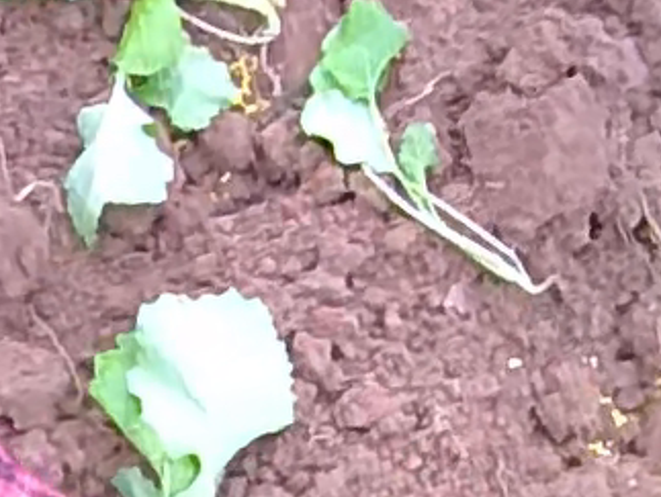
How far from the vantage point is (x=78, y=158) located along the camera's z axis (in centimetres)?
56.6

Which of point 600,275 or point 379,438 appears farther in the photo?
point 600,275

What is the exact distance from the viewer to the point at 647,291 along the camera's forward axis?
613 millimetres

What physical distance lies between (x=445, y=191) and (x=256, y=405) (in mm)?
147

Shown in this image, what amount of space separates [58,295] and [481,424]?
206 mm

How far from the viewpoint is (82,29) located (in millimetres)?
603

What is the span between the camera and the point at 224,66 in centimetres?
64.1

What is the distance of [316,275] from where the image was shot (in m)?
0.541

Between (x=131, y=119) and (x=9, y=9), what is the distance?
3.30 inches

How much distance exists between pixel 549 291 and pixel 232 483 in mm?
189

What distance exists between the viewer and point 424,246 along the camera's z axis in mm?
563

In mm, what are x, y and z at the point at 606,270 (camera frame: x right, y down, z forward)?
(143, 12, 605)

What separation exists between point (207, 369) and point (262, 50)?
21.6 centimetres

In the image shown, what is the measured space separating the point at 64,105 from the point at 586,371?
11.56 inches

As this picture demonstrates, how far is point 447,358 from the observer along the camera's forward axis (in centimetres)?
55.5

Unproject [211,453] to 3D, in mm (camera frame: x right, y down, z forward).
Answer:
(-50, 86, 490)

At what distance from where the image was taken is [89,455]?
0.511m

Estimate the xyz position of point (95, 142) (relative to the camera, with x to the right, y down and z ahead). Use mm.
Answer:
(-112, -51, 563)

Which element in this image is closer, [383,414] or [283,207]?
[383,414]

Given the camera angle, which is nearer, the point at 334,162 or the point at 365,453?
the point at 365,453

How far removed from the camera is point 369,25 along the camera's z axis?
61.2 centimetres
